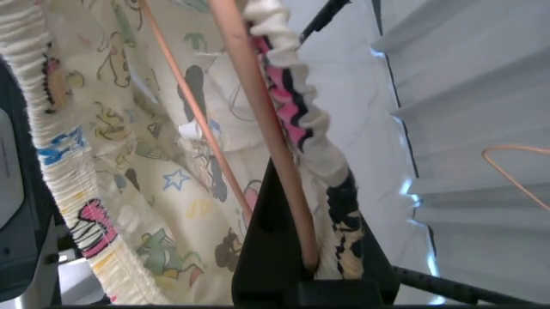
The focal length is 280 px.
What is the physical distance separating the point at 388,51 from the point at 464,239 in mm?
1017

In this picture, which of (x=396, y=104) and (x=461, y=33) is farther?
(x=396, y=104)

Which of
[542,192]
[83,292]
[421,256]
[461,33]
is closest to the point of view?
[83,292]

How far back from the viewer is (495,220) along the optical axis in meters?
1.083

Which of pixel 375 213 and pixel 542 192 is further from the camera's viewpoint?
pixel 375 213

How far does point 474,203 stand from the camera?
1176mm

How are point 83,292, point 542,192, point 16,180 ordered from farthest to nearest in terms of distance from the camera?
1. point 542,192
2. point 83,292
3. point 16,180

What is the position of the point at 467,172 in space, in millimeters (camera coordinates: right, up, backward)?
(882, -77, -1235)

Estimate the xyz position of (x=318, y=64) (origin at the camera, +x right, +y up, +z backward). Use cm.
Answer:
(22.9, 44.8, -137.7)

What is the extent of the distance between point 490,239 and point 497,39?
82.3 cm

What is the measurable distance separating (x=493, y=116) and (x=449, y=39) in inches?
15.45

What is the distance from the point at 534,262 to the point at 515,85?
2.205 feet

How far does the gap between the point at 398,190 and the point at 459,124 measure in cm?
42.2

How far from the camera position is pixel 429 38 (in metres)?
1.311

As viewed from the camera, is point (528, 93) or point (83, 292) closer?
point (83, 292)

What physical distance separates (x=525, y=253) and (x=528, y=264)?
1.63 inches

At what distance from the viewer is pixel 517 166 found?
1031 millimetres

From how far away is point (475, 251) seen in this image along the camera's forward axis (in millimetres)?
1229

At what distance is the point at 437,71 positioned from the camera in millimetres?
1298

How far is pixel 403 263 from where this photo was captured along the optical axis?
4.466 ft

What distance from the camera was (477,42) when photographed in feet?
3.677

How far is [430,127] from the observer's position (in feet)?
4.547

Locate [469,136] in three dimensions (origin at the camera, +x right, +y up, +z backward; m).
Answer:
(0.881, 0.085, -1.222)
